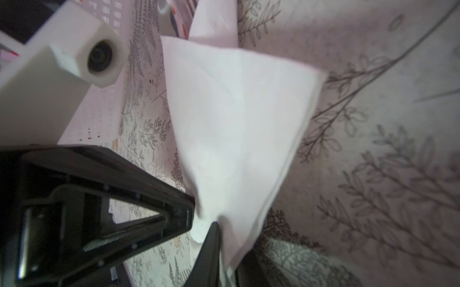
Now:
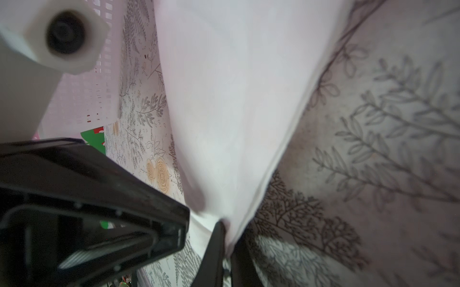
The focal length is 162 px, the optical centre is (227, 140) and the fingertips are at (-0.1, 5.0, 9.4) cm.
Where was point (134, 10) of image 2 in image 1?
[140, 37]
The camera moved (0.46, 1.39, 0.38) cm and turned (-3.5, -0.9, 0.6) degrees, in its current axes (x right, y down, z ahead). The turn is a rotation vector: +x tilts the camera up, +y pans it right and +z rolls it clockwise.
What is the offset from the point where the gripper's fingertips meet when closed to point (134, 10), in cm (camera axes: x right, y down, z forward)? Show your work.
In image 1: (140, 37)
Lens distortion: small, but non-square pixels can throw off triangulation
Depth ≈ 21.0 cm
Right of the camera ≈ -12.2 cm
Down from the camera ≈ -15.8 cm
From the fingertips = (right, down, depth) − fingertips = (-12.2, -15.8, 21.0) − (-0.1, 5.0, 9.4) = (-12.1, -20.8, 11.6) cm
Between the fingers? no
